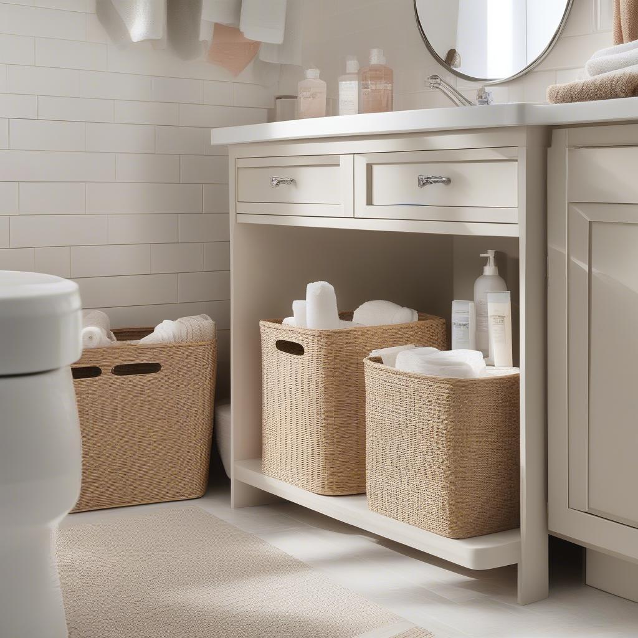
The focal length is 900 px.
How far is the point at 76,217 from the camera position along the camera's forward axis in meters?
2.46

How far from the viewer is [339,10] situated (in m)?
2.70

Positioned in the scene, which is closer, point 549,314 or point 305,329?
point 549,314

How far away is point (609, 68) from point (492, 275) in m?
0.51

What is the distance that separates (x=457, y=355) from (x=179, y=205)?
1180 mm

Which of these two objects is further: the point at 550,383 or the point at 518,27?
the point at 518,27

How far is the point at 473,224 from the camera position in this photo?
63.3 inches

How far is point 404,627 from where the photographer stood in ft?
5.02

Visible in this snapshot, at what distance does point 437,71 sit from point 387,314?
28.4 inches

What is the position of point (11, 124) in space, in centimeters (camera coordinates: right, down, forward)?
(-80, -51, 234)

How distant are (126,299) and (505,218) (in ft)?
4.36

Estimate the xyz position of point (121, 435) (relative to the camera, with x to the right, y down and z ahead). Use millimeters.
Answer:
(-496, 294, 2264)

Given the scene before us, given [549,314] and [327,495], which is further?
[327,495]

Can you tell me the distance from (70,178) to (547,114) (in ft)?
4.70

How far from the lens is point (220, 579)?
5.80ft

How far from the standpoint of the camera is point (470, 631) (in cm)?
153

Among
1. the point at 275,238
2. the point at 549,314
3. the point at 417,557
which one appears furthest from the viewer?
the point at 275,238

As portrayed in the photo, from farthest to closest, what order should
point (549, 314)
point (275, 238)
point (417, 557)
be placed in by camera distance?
point (275, 238) > point (417, 557) > point (549, 314)

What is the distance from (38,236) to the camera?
2.40 meters

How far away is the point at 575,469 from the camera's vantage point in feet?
5.11

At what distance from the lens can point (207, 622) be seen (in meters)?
1.56

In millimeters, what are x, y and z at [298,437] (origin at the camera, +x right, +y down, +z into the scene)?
(-48, 272, 2061)

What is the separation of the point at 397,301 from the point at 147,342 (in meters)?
0.69
